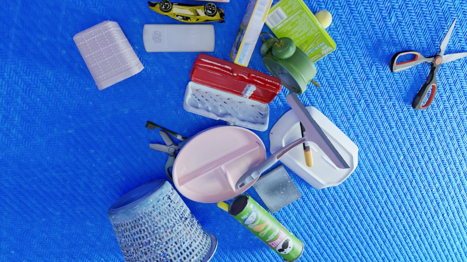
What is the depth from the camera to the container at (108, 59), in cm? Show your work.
Edge pixels: (93, 25), (122, 80)
Actual span across the line of sight ≈ 12.4 cm
Span in the image = √((122 − 93)² + (80 − 25)²) = 62 px
Focal length ≈ 330 px
Distance = focal length × actual span / span in the image = 330 × 12.4 / 62 = 66.0 cm
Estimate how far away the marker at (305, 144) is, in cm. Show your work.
Edge pixels: (301, 123), (309, 167)
Actual span across the line of sight ≈ 10.7 cm
Span in the image = √((309 − 301)² + (167 − 123)²) = 45 px
Distance = focal length × actual span / span in the image = 330 × 10.7 / 45 = 78.5 cm
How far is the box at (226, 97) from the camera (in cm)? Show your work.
Edge pixels: (191, 68), (277, 94)
Actual span across the line of sight ≈ 19.6 cm
Span in the image = √((277 − 191)² + (94 − 68)²) = 90 px
Distance = focal length × actual span / span in the image = 330 × 19.6 / 90 = 71.9 cm
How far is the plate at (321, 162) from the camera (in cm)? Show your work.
Edge pixels: (279, 117), (347, 177)
Actual span across the line of sight ≈ 22.9 cm
Span in the image = √((347 − 279)² + (177 − 117)²) = 91 px
Distance = focal length × actual span / span in the image = 330 × 22.9 / 91 = 83.0 cm
